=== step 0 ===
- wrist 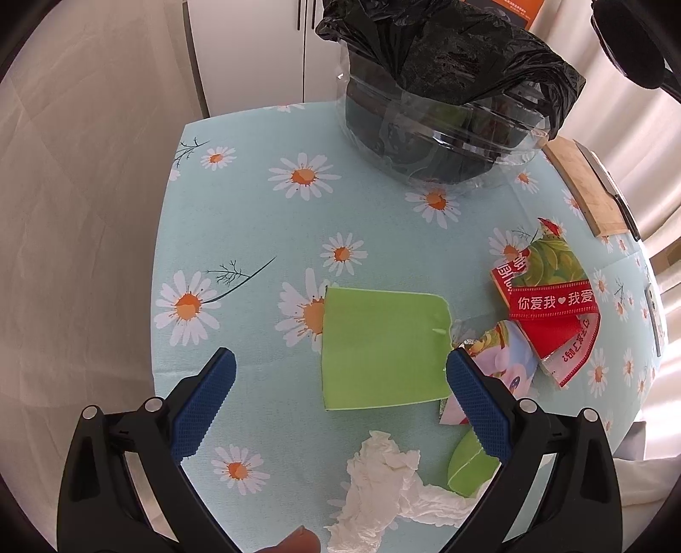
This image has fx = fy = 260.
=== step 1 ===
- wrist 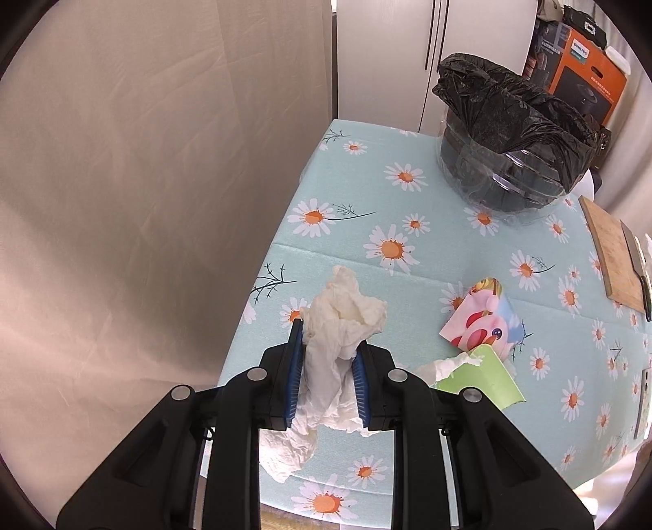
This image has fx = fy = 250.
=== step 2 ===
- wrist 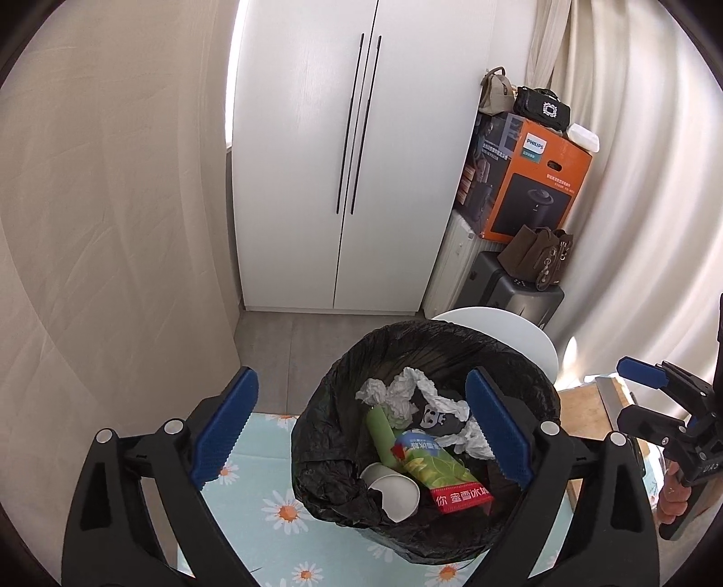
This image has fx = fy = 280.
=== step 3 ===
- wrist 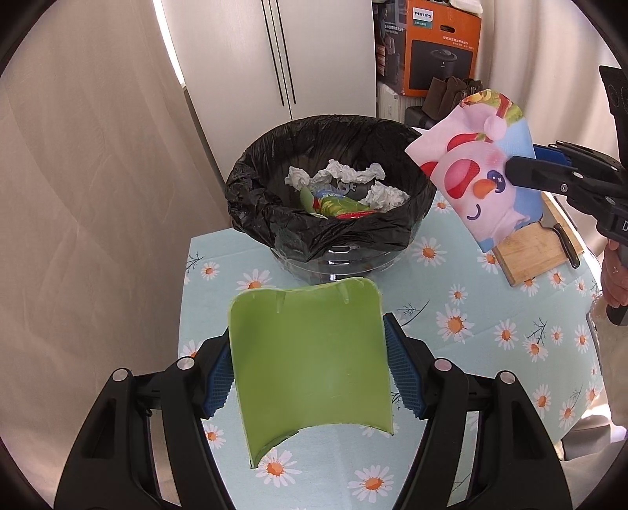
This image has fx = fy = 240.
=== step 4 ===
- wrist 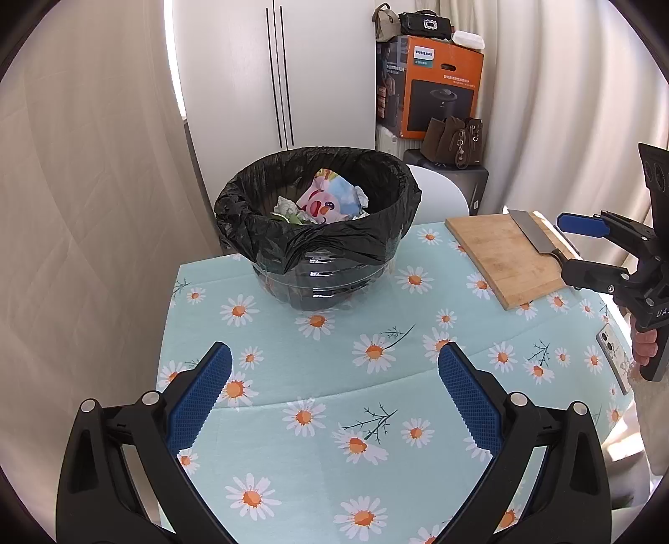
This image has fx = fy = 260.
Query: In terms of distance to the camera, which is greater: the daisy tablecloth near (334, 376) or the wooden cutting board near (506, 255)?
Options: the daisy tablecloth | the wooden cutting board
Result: the wooden cutting board
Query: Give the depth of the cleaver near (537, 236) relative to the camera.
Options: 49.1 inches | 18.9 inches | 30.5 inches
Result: 18.9 inches
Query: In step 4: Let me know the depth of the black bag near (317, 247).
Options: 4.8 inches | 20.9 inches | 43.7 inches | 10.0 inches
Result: 10.0 inches
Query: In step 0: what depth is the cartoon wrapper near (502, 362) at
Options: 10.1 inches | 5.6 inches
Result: 5.6 inches
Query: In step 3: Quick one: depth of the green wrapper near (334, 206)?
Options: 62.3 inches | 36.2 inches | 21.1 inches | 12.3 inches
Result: 12.3 inches
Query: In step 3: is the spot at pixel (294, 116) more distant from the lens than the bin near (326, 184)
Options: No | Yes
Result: Yes
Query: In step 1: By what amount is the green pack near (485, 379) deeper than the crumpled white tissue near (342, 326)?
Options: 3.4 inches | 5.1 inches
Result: 3.4 inches
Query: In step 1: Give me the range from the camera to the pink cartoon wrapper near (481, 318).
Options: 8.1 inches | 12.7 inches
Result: 8.1 inches
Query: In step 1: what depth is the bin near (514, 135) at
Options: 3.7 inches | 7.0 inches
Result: 7.0 inches
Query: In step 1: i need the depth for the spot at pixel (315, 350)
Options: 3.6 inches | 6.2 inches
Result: 3.6 inches
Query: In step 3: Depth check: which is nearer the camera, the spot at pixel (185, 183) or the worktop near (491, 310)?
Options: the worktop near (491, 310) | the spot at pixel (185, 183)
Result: the worktop near (491, 310)
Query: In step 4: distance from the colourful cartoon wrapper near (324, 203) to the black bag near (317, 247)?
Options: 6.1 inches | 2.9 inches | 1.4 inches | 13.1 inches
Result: 6.1 inches
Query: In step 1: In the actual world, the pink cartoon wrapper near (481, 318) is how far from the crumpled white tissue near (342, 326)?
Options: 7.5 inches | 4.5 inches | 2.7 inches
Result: 7.5 inches
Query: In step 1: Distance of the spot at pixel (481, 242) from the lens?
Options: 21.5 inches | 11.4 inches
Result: 11.4 inches
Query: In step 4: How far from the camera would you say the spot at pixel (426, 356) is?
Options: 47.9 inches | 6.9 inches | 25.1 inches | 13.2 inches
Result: 13.2 inches
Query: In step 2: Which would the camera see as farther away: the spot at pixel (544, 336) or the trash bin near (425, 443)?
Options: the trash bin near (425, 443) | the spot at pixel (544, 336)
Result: the spot at pixel (544, 336)
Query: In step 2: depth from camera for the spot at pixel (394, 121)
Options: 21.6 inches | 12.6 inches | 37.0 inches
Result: 37.0 inches
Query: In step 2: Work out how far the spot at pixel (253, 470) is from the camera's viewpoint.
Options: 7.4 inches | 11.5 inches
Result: 11.5 inches
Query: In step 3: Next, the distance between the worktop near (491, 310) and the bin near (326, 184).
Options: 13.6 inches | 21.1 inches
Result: 13.6 inches
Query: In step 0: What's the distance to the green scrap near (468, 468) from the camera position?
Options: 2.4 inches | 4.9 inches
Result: 4.9 inches
